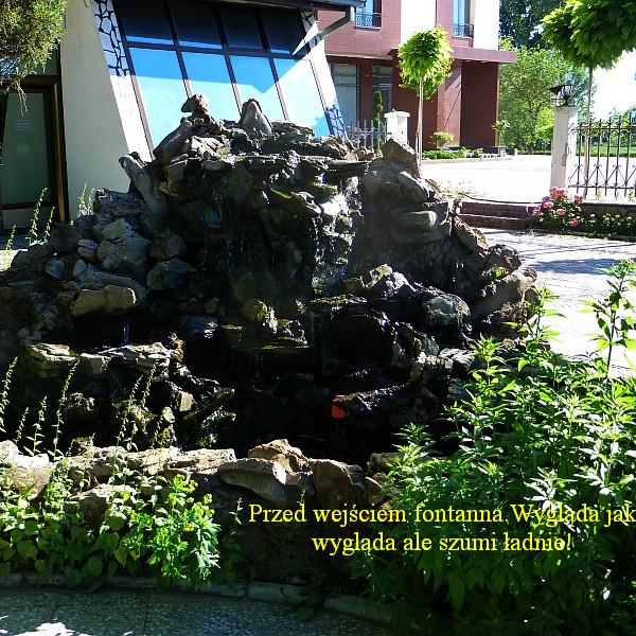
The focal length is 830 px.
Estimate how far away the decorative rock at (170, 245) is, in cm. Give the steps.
Edge pixels: (150, 246), (186, 246)
Physical size ≈ 20.9 cm
Size in the image = 186 − 150 = 36 px
Distance from the camera = focal length × physical size / size in the image = 830 × 20.9 / 36 = 481.9 cm
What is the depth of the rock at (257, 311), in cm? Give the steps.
Edge pixels: (241, 310), (269, 310)
Physical size ≈ 16.4 cm
Size in the image = 269 − 241 = 28 px
Distance from the camera = focal length × physical size / size in the image = 830 × 16.4 / 28 = 486.1 cm
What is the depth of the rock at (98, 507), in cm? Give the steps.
Edge pixels: (90, 527), (131, 487)
Physical size ≈ 21.8 cm
Size in the image = √((131 − 90)² + (527 − 487)²) = 57 px
Distance from the camera = focal length × physical size / size in the image = 830 × 21.8 / 57 = 317.4 cm
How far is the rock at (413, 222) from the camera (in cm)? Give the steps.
Edge pixels: (394, 223), (438, 218)
Physical size ≈ 28.1 cm
Size in the image = √((438 − 394)² + (223 − 218)²) = 44 px
Distance from the camera = focal length × physical size / size in the image = 830 × 28.1 / 44 = 530.1 cm
